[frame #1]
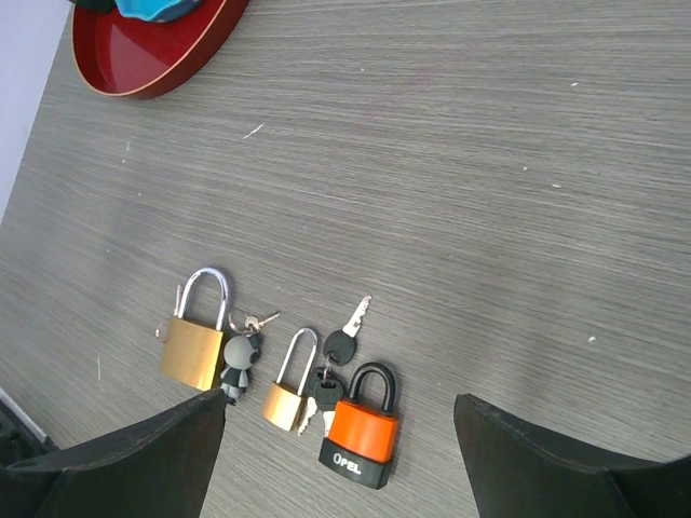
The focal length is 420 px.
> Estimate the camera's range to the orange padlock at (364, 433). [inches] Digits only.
10.6
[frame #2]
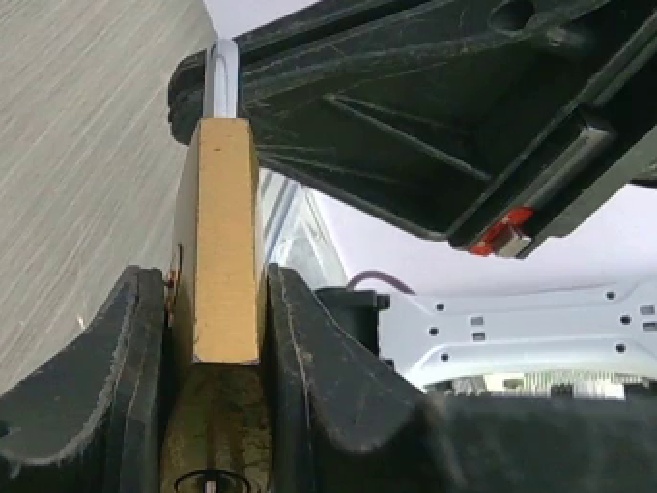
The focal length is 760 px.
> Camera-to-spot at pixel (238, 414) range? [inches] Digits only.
4.3
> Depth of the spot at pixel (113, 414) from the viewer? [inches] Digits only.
3.2
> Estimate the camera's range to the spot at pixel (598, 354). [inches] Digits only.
20.6
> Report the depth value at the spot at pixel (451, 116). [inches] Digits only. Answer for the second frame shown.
7.5
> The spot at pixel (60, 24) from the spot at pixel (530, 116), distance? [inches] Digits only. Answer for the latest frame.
15.7
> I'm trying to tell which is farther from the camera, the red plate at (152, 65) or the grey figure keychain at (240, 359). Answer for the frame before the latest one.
red plate
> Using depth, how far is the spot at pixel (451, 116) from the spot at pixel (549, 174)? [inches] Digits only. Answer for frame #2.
1.1
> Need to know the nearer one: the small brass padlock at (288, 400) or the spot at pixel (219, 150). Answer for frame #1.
small brass padlock at (288, 400)
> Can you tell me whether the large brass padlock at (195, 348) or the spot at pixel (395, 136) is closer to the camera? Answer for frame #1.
spot at pixel (395, 136)
